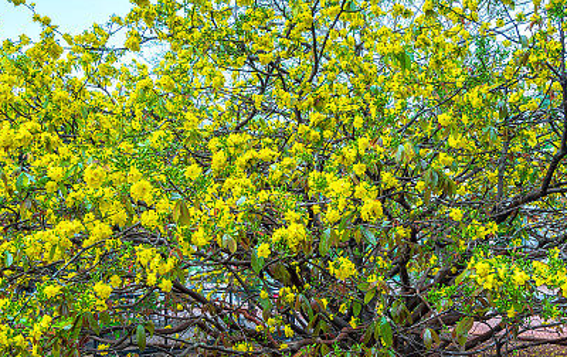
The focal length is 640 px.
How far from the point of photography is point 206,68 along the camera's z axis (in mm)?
3872

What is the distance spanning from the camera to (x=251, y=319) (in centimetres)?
367

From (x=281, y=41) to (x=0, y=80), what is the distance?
1.53m

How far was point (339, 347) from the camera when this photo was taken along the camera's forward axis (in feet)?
10.5

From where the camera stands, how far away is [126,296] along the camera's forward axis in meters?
2.96

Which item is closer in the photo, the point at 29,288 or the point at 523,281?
the point at 523,281

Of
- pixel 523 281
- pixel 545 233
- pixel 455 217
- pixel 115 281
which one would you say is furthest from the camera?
pixel 545 233

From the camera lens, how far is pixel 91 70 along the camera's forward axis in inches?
155

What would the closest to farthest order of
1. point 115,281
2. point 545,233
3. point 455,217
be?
1. point 115,281
2. point 455,217
3. point 545,233

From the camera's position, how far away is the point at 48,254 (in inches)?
97.0

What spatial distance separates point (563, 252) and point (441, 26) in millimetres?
1536

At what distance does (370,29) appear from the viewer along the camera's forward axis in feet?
13.5

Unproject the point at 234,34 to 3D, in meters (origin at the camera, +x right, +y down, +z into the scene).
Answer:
(-0.30, -0.89, 4.06)

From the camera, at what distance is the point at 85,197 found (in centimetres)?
225

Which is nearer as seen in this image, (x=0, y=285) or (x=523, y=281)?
(x=523, y=281)

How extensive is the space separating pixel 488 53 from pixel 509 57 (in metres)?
0.22

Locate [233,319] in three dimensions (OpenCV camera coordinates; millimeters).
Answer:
(-286, 814, 3669)

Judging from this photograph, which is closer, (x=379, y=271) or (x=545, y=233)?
(x=379, y=271)

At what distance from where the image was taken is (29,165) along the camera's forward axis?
2923 mm

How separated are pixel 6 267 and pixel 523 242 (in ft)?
9.03

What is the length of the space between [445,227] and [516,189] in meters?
0.76

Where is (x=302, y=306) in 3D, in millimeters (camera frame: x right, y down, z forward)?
(96, 625, 3081)

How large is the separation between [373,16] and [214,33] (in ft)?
3.32
